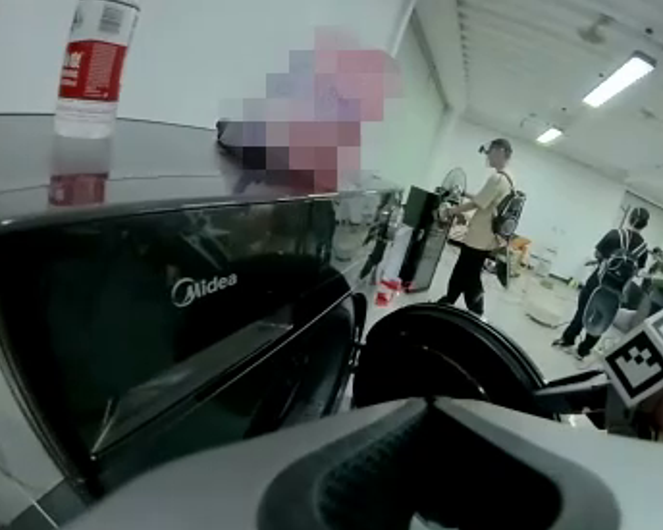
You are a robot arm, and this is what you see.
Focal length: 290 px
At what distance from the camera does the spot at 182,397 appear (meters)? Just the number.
0.181
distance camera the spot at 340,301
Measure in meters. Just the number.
0.398
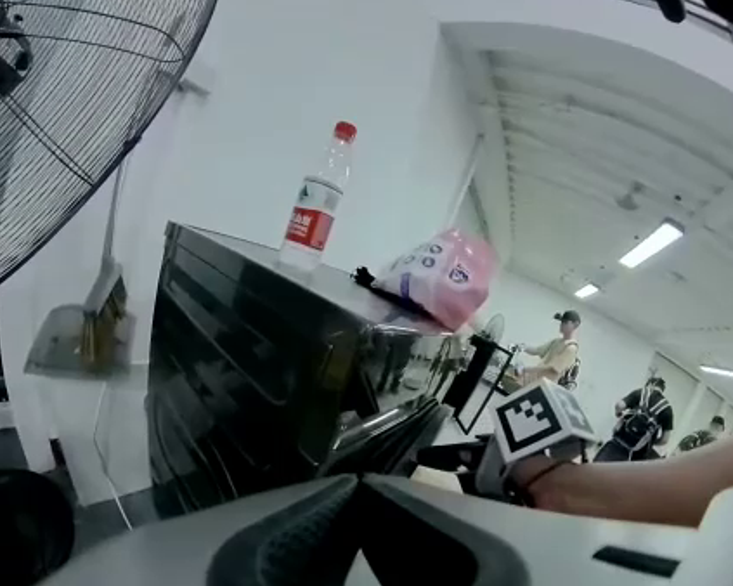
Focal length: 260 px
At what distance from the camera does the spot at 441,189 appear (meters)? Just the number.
1.906
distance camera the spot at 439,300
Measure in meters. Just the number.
0.389
